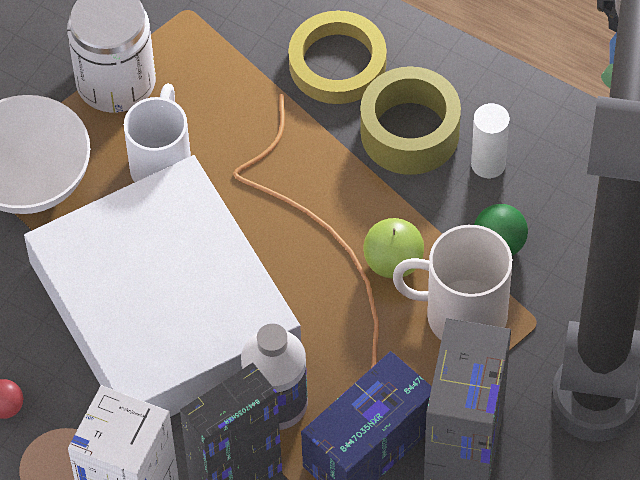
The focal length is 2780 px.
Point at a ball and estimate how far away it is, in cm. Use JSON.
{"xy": [505, 225], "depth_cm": 286.2}
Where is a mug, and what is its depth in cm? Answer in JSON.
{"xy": [156, 134], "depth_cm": 296.4}
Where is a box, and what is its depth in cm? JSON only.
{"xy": [234, 430], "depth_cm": 263.3}
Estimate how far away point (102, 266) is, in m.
2.838
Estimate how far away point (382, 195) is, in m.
2.944
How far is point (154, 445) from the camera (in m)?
2.579
